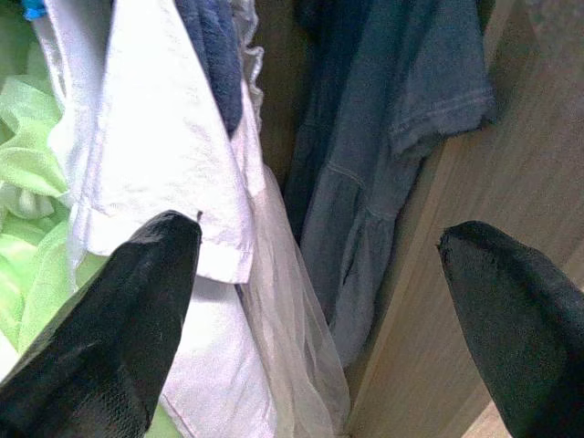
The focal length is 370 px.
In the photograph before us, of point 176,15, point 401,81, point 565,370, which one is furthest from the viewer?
point 401,81

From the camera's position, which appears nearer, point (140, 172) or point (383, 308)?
point (140, 172)

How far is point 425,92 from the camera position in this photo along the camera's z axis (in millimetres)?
261

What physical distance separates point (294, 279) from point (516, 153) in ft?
0.730

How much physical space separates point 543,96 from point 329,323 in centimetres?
33.9

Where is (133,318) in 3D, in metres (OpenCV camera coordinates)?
(-0.027, 0.017, 0.063)

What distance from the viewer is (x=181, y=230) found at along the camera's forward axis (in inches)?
3.50

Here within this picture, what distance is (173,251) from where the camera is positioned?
80 mm

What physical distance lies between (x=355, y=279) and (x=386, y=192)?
11.9cm

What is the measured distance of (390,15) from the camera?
1.009 ft

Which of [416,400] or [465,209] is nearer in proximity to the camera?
[465,209]

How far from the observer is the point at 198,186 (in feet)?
0.568

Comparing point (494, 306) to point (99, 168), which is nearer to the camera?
point (494, 306)

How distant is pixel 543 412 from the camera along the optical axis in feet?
0.214

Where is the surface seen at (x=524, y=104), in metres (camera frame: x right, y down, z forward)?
(0.148, -0.071, 0.237)

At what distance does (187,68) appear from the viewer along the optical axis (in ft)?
0.501

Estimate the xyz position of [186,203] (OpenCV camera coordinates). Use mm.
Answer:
(-50, -6, 174)

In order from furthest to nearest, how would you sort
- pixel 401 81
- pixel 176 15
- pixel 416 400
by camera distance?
pixel 416 400 → pixel 401 81 → pixel 176 15

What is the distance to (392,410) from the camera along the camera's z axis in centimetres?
43.2

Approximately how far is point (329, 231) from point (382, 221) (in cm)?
7.2

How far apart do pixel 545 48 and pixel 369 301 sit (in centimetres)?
30.7

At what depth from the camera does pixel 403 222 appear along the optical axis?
0.382 meters

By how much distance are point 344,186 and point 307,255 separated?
106 millimetres
